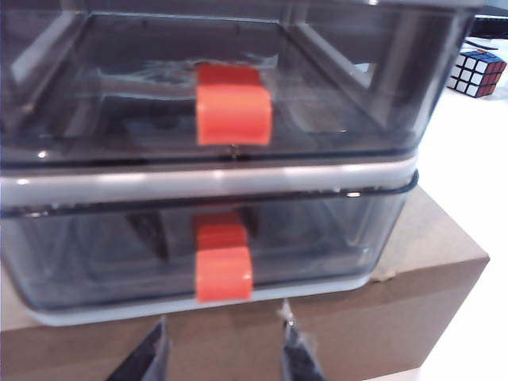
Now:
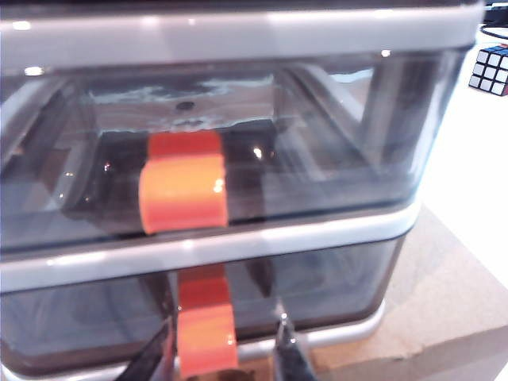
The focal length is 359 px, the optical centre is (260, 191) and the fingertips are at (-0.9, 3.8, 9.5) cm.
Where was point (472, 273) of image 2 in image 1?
[446, 229]
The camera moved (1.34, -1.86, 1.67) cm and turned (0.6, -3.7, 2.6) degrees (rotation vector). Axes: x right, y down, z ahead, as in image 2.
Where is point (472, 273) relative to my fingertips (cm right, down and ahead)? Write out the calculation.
Same point in image 1: (446, 229)
Lens distortion: small
Corrected for the turn = (446, 229) rotated by (-0.6, 3.7, -2.6) degrees = (478, 225)
Shift in y = 225 - 273 = -48 px
Pixels from centre = 225 - 191 = 34 px
Depth = (focal length · move down - pixels from centre · move ahead) / shift = (359 · (-1.86) - 34 · 1.67) / (-48) = (-667.74 - 56.78) / (-48) = -724.52 / (-48) = 15.1 cm
Right of the camera = (x - centre x) · depth / focal length = (472 - 260) · 15.1 / 359 = 8.9 cm
Down from the camera = (y - centre y) · depth / focal length = (273 - 191) · 15.1 / 359 = 3.4 cm
From the fingertips = (right, down, depth) - fingertips = (8.9, 3.4, 15.1) - (-0.9, 3.8, 9.5) = (9.8, -0.4, 5.6) cm
If I closed now, would that point be between the fingertips? no
